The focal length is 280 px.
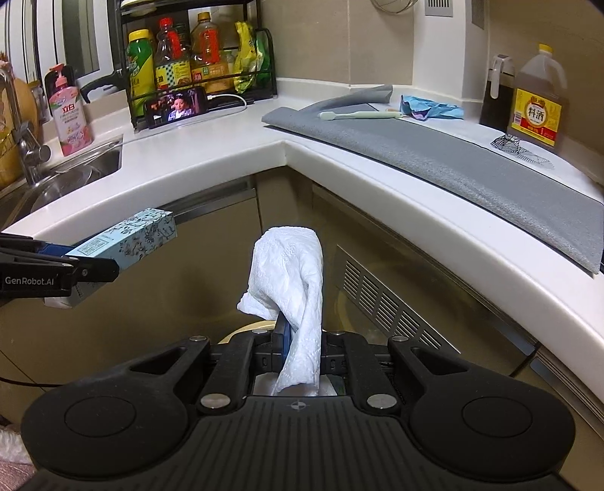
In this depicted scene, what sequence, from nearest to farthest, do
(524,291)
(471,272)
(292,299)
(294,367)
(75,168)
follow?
(294,367) < (292,299) < (524,291) < (471,272) < (75,168)

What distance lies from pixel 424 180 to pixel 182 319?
442mm

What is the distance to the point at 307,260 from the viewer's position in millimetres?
147

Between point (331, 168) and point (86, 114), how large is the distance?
0.803m

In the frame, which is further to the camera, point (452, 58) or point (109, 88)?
point (109, 88)

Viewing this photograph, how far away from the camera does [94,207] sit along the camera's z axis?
0.901 feet

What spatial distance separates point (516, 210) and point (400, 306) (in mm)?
185

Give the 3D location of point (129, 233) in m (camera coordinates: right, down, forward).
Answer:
(-0.153, -0.017, 0.216)

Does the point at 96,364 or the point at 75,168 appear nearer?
the point at 96,364

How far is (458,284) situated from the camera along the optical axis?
233 mm

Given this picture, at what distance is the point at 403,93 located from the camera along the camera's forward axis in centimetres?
59.3

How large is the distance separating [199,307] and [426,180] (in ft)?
1.355

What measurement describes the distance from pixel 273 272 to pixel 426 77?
70.2 centimetres

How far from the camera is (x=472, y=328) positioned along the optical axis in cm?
23.8

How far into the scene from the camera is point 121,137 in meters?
0.579

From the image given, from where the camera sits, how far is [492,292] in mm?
185

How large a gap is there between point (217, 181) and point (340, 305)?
0.935 feet

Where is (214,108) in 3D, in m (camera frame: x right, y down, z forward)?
(-0.230, -0.380, 0.646)

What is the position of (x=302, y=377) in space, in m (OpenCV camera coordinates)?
(0.001, 0.043, 0.090)

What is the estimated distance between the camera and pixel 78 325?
0.336 m

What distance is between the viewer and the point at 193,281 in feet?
1.436

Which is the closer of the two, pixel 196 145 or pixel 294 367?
pixel 294 367

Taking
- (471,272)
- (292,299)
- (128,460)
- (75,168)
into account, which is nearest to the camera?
(128,460)
